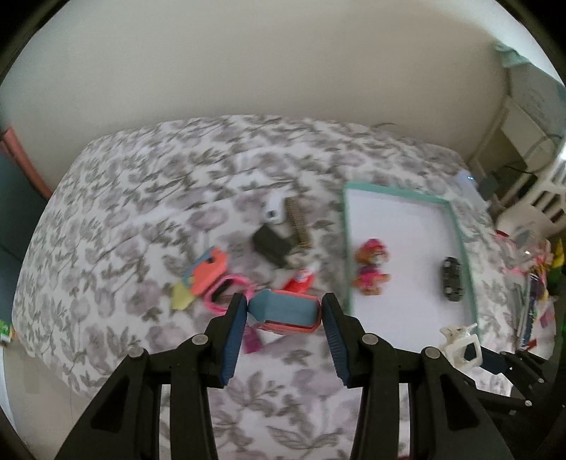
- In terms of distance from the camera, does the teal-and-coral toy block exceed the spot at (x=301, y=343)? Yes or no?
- No.
